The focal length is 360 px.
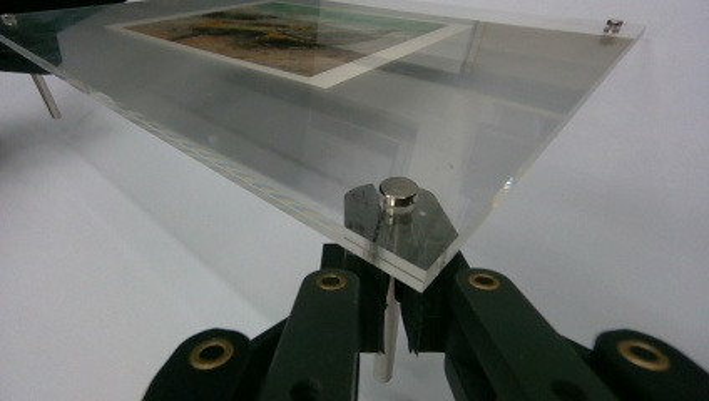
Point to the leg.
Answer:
[385, 328]

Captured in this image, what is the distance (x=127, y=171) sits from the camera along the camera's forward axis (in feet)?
0.721

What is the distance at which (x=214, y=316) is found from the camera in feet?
0.475

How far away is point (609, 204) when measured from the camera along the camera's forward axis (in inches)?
5.55

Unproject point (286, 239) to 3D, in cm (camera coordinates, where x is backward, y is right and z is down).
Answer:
(-16.2, -3.0, 1.8)

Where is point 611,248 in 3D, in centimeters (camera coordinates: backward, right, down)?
(-13.0, 9.3, 1.7)

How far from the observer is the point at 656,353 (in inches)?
2.08

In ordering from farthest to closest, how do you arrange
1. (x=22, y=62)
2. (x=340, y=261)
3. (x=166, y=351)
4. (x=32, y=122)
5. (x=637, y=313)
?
(x=32, y=122) > (x=22, y=62) > (x=166, y=351) > (x=637, y=313) > (x=340, y=261)

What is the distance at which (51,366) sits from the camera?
145 mm

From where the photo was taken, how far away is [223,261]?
16.2cm

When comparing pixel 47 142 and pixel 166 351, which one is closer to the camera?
pixel 166 351

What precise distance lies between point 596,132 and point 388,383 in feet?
0.473

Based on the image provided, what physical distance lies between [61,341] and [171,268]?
5.1 centimetres

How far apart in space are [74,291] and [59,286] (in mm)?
11

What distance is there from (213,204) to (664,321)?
18.8 centimetres

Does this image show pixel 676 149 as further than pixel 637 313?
Yes

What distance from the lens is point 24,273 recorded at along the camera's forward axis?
0.181 metres

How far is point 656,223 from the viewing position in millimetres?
132
